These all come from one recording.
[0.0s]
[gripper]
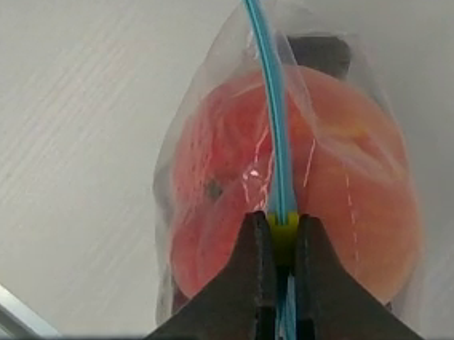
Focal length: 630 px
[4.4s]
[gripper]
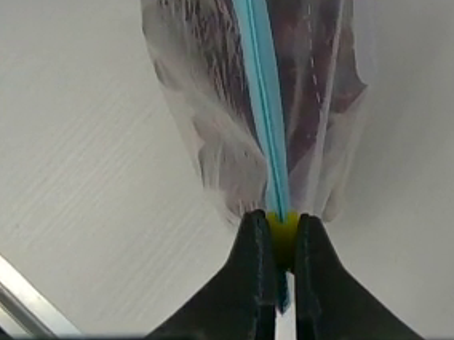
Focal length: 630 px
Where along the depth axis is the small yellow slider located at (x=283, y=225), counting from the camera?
13.5 centimetres
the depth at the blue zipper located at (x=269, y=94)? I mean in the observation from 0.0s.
16.6 centimetres
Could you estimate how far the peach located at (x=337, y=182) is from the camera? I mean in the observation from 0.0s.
16.2 centimetres
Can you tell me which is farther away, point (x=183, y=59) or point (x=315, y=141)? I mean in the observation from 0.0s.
point (x=183, y=59)
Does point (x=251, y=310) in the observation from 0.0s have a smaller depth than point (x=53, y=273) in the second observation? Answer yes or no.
yes
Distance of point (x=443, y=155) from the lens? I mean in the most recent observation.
32.2 centimetres
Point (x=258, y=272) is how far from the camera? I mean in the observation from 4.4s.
10.7 centimetres
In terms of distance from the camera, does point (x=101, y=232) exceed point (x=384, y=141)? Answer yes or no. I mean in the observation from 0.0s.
yes
